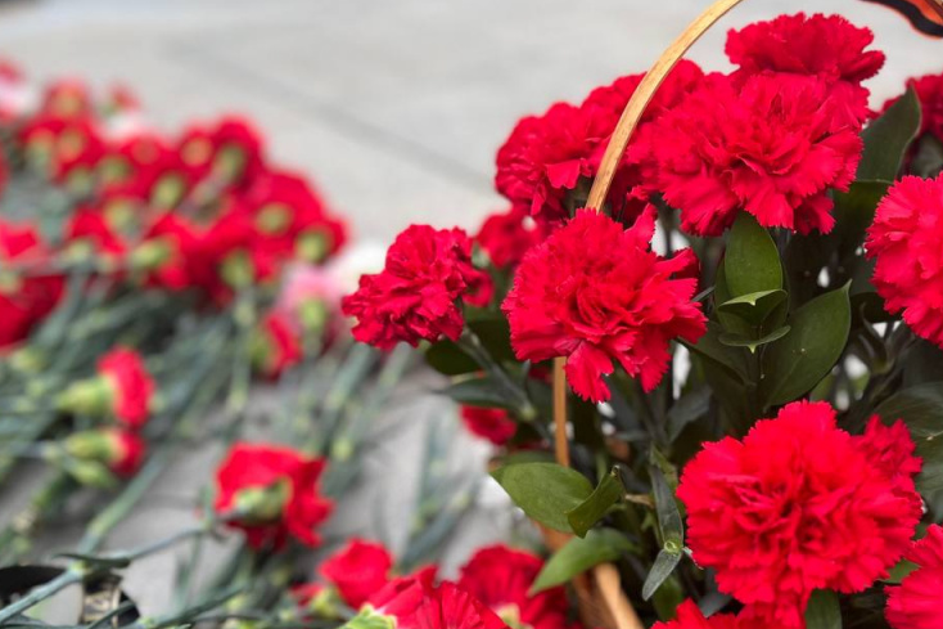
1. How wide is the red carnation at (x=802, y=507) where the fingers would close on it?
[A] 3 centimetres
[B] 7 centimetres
[B]
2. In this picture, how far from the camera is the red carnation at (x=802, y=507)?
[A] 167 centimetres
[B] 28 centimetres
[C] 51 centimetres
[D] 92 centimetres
[C]
